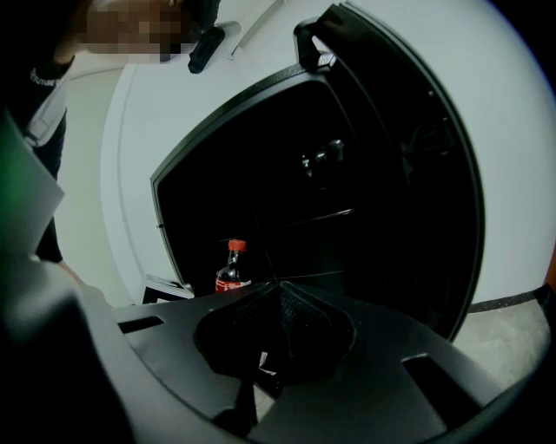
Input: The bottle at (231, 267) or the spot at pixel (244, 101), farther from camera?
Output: bottle at (231, 267)
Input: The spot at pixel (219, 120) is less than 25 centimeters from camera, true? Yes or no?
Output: Yes
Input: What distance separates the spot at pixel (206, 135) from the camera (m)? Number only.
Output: 0.140
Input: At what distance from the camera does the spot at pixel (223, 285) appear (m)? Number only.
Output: 0.173
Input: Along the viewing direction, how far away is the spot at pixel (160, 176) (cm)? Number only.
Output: 18.9
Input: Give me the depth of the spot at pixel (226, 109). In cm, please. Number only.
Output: 12.4
